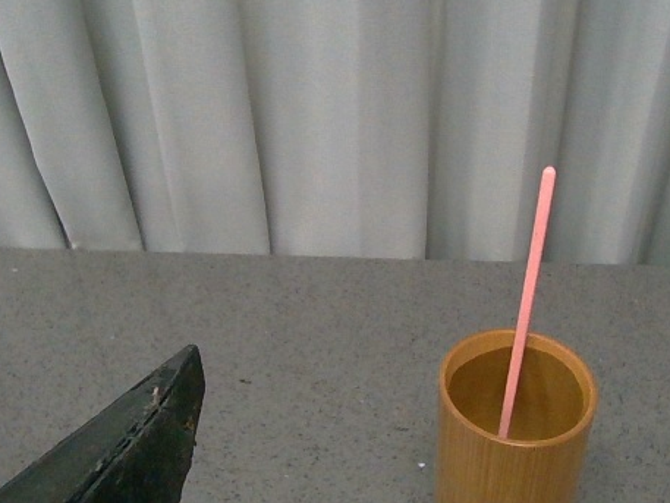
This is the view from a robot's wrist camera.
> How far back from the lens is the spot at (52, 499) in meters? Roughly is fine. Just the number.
0.07
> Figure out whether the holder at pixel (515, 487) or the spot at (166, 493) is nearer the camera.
spot at (166, 493)
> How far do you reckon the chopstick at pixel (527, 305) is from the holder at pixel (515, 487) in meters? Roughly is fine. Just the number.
0.09
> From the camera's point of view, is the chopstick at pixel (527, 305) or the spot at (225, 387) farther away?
spot at (225, 387)
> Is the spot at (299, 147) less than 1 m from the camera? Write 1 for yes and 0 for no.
1
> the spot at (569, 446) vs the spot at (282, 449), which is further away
spot at (282, 449)
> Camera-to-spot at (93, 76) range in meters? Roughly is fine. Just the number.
0.56
